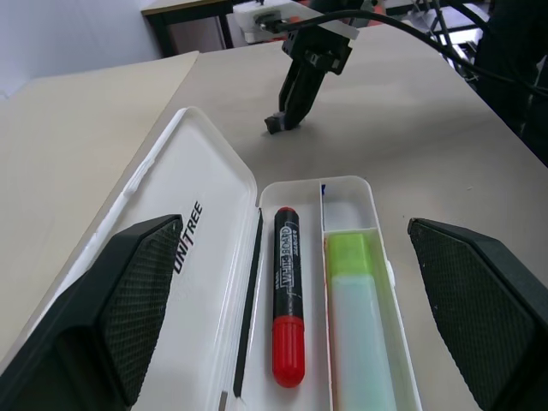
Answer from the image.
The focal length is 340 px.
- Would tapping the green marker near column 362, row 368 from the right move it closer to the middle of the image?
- yes
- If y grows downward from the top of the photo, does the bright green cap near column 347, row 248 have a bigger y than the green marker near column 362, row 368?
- no
